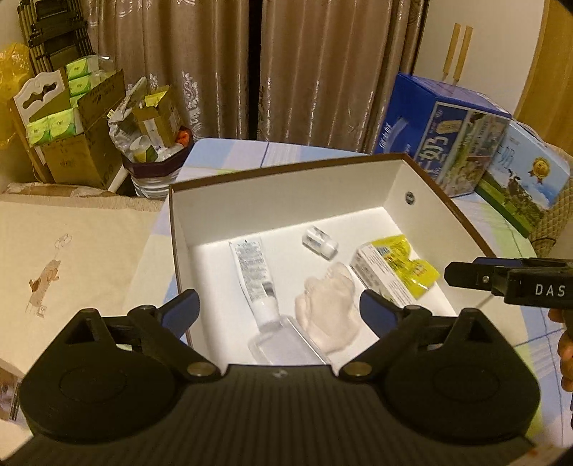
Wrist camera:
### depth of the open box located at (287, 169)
Around 322 mm

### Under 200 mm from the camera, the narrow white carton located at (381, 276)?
Nope

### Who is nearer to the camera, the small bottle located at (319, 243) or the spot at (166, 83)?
The small bottle located at (319, 243)

